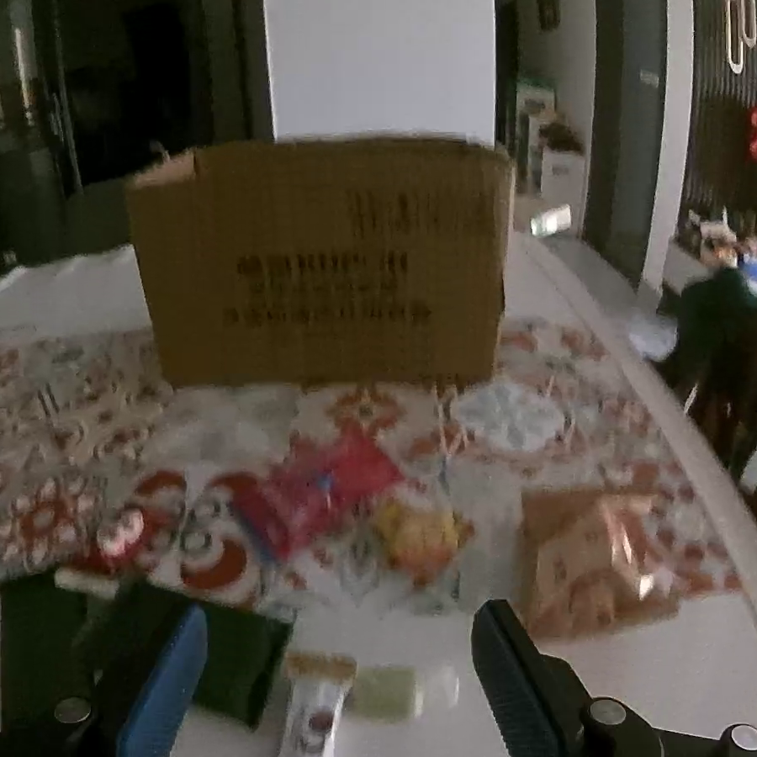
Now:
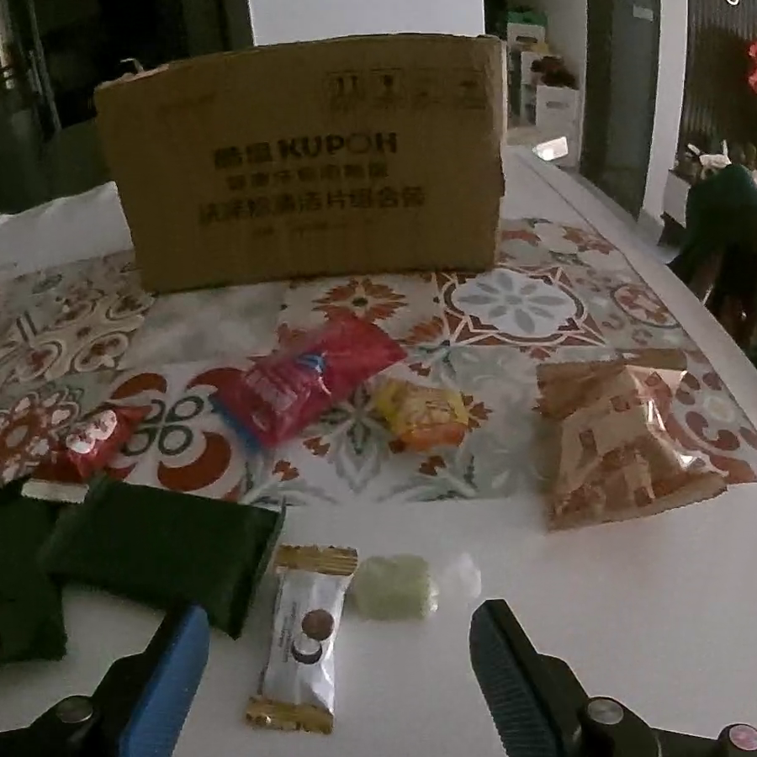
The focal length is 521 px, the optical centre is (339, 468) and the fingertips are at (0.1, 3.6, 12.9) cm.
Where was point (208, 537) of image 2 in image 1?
[227, 635]
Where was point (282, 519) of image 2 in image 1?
[292, 629]
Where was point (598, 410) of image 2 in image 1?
[571, 540]
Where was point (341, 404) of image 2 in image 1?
[345, 518]
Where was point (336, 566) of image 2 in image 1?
[339, 672]
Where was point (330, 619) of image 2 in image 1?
[332, 716]
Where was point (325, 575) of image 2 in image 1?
[330, 680]
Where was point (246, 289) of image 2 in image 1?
[261, 390]
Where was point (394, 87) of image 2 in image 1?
[408, 209]
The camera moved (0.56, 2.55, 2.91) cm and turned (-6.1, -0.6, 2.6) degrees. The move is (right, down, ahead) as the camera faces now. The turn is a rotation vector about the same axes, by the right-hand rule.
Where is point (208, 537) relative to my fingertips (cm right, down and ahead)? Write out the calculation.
In image 1: (227, 635)
Lens distortion: too large to triangulate
Depth ≈ 17.3 cm
Right of the camera ≈ -4.5 cm
Down from the camera ≈ 2.3 cm
Offset = (right, down, depth) - fingertips = (-4.5, 2.3, 17.3) - (0.1, 3.6, 12.9) = (-4.6, -1.3, 4.4) cm
Would closing now pinch that exact spot? no
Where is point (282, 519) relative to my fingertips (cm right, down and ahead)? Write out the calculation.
In image 1: (292, 629)
Lens distortion: too large to triangulate
Depth ≈ 18.1 cm
Right of the camera = (x - centre x) * depth / focal length = (282 - 339) * 18.1 / 521 = -2.0 cm
Down from the camera = (y - centre y) * depth / focal length = (519 - 468) * 18.1 / 521 = 1.8 cm
Offset = (right, down, depth) - fingertips = (-2.0, 1.8, 18.1) - (0.1, 3.6, 12.9) = (-2.1, -1.8, 5.2) cm
Would closing now pinch that exact spot? no
